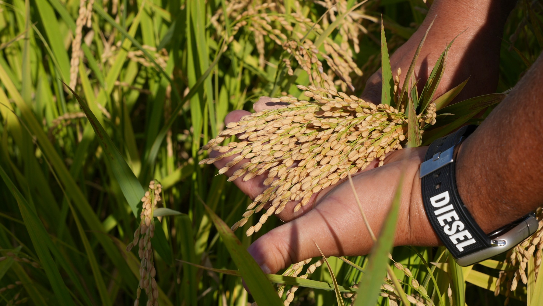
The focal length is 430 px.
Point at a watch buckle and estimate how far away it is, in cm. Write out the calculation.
Position in the image: (436, 162)
Edges: (419, 173), (454, 150)
Size in the image = √((454 - 419)² + (173 - 150)²) = 42 px
True size ≈ 2.8 cm
Distance from the camera = focal length · true size / size in the image = 430 · 2.8 / 42 = 28.7 cm
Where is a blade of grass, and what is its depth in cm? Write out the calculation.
Position in the image: (283, 279)
Edges: (178, 261), (356, 290)
Size in the image = √((356 - 178)² + (290 - 261)²) = 180 px
True size ≈ 11.4 cm
Distance from the camera = focal length · true size / size in the image = 430 · 11.4 / 180 = 27.2 cm
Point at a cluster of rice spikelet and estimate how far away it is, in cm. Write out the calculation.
Position in the image: (307, 146)
Edges: (221, 173), (403, 115)
Size in the image = √((403 - 221)² + (173 - 115)²) = 191 px
True size ≈ 13.7 cm
Distance from the camera = focal length · true size / size in the image = 430 · 13.7 / 191 = 30.8 cm
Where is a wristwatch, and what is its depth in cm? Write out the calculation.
Position in the image: (456, 210)
Edges: (427, 151), (492, 256)
Size in the image = √((492 - 427)² + (256 - 151)²) = 123 px
True size ≈ 8.1 cm
Distance from the camera = focal length · true size / size in the image = 430 · 8.1 / 123 = 28.3 cm
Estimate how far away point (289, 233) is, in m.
0.279
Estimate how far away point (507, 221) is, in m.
0.271
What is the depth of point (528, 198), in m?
0.252
